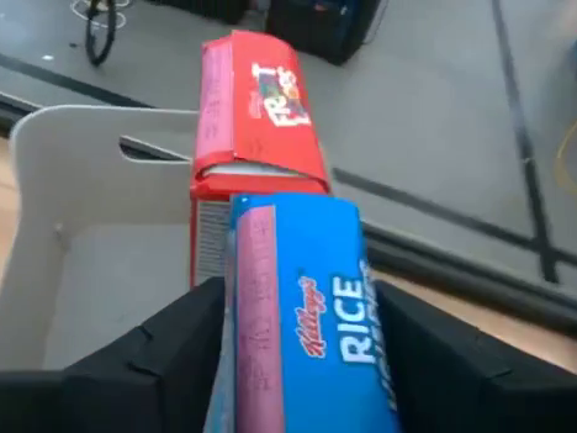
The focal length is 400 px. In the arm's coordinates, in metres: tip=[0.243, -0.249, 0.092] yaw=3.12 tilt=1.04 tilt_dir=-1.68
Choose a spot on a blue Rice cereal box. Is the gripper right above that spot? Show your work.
Blue Rice cereal box: at (313, 386)
Spot straight below the gripper: (304, 292)
Offset right in the picture ≈ -0.004 m
Offset up in the picture ≈ -0.030 m
Picture right, in the arm's axes = (cos(yaw), sin(yaw)) = (cos(3.12), sin(3.12)) = (-1.000, 0.022)
Picture up, in the arm's axes = (-sin(yaw), cos(yaw)) = (-0.022, -1.000)
Move = offset right · picture right + offset up · picture up = -0.004 · (-1.000, 0.022) + (-0.030) · (-0.022, -1.000) = (0.005, 0.030) m
Goal = tip + move = (0.243, -0.249) + (0.005, 0.030) = (0.248, -0.219) m
Length of the move = √(0.005² + 0.030²) = 0.030 m
Lined up (within 0.02 m)? 0.030 ≥ 0.02, so no
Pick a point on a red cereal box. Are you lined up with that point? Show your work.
Red cereal box: at (259, 158)
Spot straight below the gripper: (304, 292)
Offset right in the picture ≈ -0.015 m
Offset up in the picture ≈ 0.032 m
Picture right, in the arm's axes = (cos(yaw), sin(yaw)) = (cos(3.12), sin(3.12)) = (-1.000, 0.022)
Picture up, in the arm's axes = (-sin(yaw), cos(yaw)) = (-0.022, -1.000)
Move = offset right · picture right + offset up · picture up = -0.015 · (-1.000, 0.022) + 0.032 · (-0.022, -1.000) = (0.014, -0.032) m
Goal = tip + move = (0.243, -0.249) + (0.014, -0.032) = (0.257, -0.281) m
Length of the move = √(0.014² + (-0.032)²) = 0.035 m
Lined up (within 0.02 m)? 0.035 ≥ 0.02, so no
